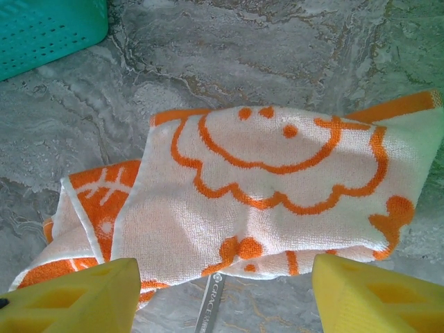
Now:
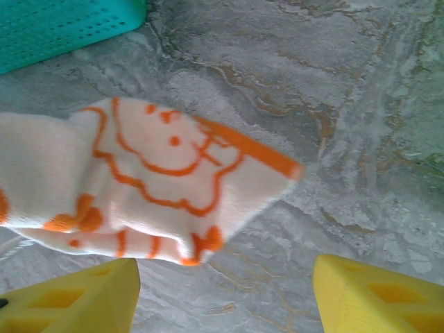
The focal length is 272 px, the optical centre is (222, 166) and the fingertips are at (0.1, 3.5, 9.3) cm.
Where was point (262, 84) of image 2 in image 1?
[225, 93]
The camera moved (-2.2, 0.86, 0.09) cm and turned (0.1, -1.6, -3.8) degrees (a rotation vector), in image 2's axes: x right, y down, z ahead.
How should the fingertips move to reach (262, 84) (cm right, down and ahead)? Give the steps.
Match in image 1: (225, 93)
Lens distortion: small
Corrected for the turn = (225, 93) rotated by (-0.1, 1.6, 3.8) degrees = (237, 94)
Shift in x = 237 - 262 = -25 px
Pixels from centre = 237 - 222 = 15 px
Depth = (focal length × move right - pixels from centre × move ahead) / shift = (272 × (-2.2) - 15 × 0.09) / (-25) = (-598.4 - 1.35) / (-25) = -599.75 / (-25) = 24.0 cm
Right of the camera = (x - centre x) × depth / focal length = (262 - 222) × 24.0 / 272 = 3.5 cm
Down from the camera = (y - centre y) × depth / focal length = (84 - 166) × 24.0 / 272 = -7.2 cm
Offset = (right, down, depth) - fingertips = (3.5, -7.2, 24.0) - (0.1, 3.5, 9.3) = (3.4, -10.7, 14.7) cm
Between the fingers? no
